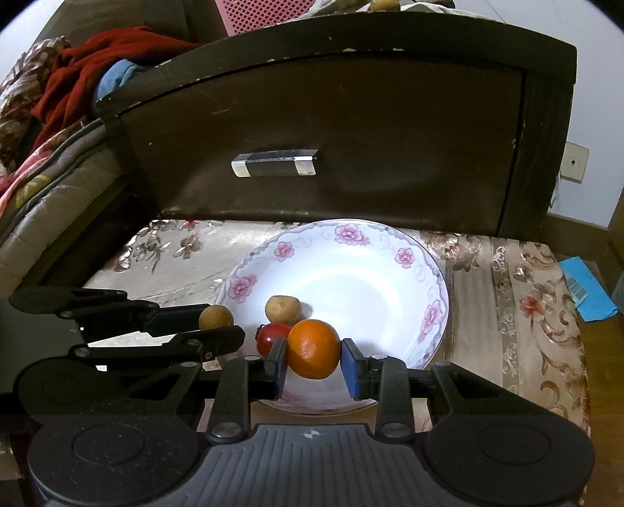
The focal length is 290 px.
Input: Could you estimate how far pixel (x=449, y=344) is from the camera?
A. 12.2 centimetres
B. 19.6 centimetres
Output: B
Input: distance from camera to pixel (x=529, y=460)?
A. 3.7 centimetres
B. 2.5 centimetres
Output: A
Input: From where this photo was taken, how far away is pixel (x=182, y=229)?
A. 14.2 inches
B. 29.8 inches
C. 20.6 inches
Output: A
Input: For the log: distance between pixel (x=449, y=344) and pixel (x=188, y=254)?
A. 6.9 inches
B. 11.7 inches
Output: B
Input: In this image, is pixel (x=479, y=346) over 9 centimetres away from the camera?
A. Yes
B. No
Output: A
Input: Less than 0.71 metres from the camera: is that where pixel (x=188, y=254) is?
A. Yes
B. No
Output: A
